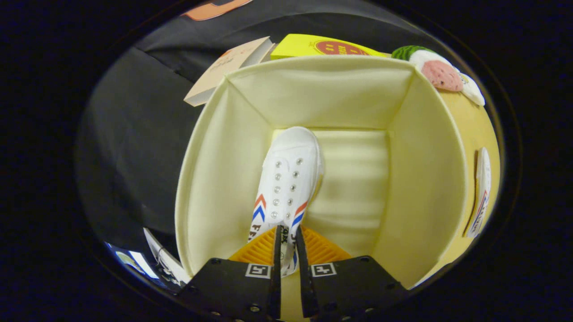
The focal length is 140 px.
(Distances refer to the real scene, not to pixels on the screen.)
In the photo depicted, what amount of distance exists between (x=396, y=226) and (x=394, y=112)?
0.151 metres

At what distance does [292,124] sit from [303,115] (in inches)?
1.15

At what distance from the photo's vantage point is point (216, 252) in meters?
0.110

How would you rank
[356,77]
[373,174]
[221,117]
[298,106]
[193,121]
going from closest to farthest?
[356,77] → [221,117] → [298,106] → [373,174] → [193,121]

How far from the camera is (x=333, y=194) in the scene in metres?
0.182

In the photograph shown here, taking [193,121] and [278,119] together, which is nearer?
[278,119]

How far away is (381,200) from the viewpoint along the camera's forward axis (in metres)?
0.160

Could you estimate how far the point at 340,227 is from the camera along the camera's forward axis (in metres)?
0.165

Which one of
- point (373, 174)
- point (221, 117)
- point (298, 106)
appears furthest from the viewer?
point (373, 174)

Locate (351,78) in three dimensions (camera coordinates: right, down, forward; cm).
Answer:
(5.2, -8.5, 9.4)

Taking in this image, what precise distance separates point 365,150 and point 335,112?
0.077 meters

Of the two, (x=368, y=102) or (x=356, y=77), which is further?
(x=368, y=102)

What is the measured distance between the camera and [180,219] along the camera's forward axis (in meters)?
0.080

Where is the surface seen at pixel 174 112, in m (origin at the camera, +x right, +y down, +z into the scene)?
(-0.522, -0.271, 0.440)

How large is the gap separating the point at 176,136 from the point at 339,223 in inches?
27.83

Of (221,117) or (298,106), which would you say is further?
(298,106)

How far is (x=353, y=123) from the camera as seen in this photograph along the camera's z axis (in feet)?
0.556

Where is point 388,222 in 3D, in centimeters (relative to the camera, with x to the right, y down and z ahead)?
(12.6, 8.6, 14.0)

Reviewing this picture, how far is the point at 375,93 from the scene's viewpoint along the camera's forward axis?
105mm

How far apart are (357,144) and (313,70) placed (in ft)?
0.441

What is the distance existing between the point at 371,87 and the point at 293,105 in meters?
0.088

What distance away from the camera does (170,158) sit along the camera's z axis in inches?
18.93

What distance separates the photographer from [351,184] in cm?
17.9
